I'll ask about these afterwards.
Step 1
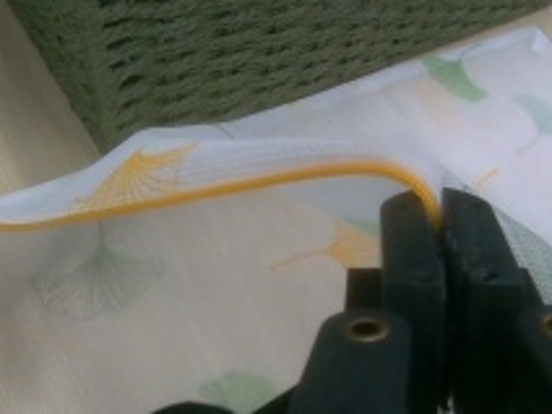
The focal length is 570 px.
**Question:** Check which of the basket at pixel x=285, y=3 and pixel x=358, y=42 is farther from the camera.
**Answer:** pixel x=358, y=42

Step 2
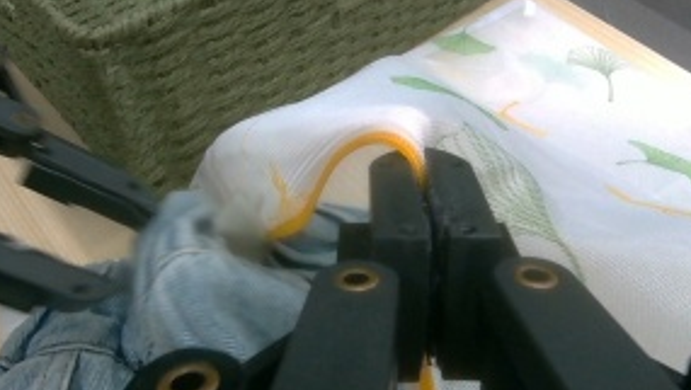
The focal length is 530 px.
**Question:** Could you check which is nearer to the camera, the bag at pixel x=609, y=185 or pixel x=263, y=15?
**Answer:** pixel x=263, y=15

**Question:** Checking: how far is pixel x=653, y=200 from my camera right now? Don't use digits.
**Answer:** thirty-three centimetres

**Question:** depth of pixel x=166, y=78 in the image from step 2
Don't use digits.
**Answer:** twenty-five centimetres

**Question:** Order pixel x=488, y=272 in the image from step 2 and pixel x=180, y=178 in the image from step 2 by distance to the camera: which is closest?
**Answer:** pixel x=488, y=272 in the image from step 2

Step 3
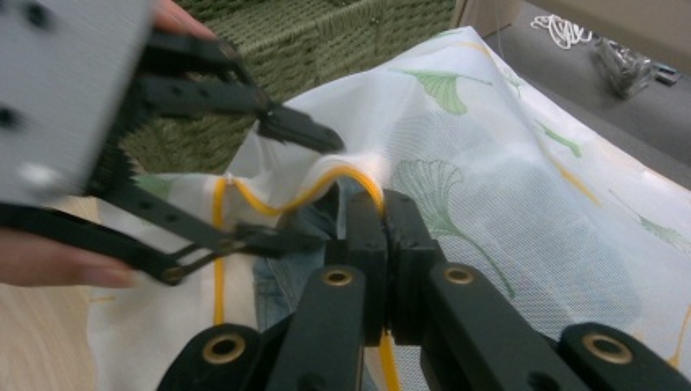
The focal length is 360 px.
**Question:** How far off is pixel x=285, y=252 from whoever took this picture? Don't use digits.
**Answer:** sixteen centimetres

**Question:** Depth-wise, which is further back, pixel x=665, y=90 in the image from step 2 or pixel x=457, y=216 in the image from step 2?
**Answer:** pixel x=665, y=90 in the image from step 2

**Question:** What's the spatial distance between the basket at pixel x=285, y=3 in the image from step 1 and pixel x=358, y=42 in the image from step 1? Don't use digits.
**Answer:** seven centimetres

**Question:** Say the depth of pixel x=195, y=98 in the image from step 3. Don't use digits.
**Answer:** fourteen centimetres

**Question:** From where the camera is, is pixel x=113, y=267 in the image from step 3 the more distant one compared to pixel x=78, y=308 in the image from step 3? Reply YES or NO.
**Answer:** NO

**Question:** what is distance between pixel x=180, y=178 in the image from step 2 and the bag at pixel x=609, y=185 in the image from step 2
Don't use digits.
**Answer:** twenty-seven centimetres

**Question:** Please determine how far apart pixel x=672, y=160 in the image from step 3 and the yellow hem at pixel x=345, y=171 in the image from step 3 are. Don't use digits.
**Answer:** one hundred eighty-five centimetres

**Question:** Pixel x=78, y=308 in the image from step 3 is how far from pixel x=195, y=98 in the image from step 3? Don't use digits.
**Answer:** twenty centimetres

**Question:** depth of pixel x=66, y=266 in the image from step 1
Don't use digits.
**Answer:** twenty-seven centimetres

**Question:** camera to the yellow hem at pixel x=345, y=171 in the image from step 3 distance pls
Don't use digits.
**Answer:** fourteen centimetres

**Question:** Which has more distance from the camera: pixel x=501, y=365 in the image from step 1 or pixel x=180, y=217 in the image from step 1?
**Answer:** pixel x=180, y=217 in the image from step 1

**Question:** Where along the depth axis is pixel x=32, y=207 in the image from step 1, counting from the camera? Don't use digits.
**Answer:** nineteen centimetres

